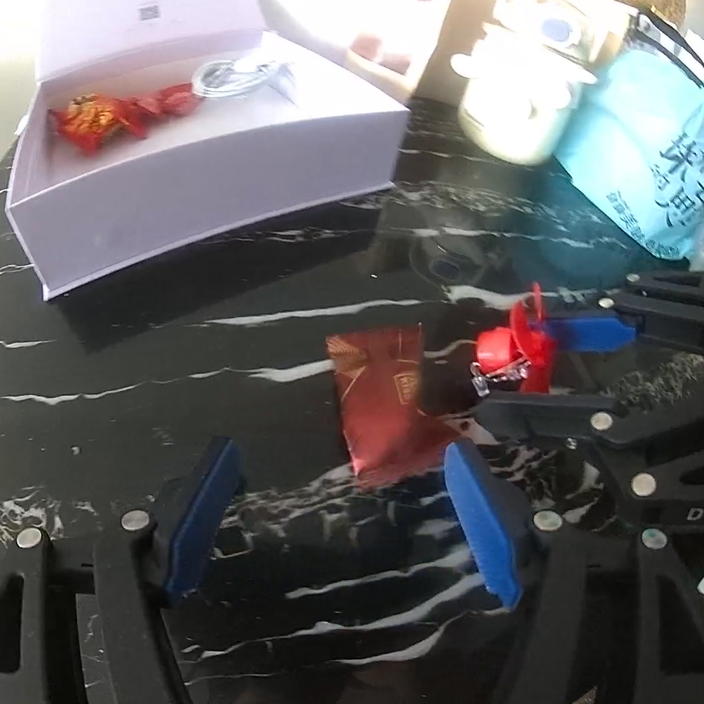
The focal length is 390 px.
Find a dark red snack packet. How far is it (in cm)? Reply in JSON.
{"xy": [393, 442], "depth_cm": 13.8}
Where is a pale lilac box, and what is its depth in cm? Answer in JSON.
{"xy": [170, 191], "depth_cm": 16.3}
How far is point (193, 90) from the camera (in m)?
0.269
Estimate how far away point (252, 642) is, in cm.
10.0
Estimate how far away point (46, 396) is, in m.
0.134
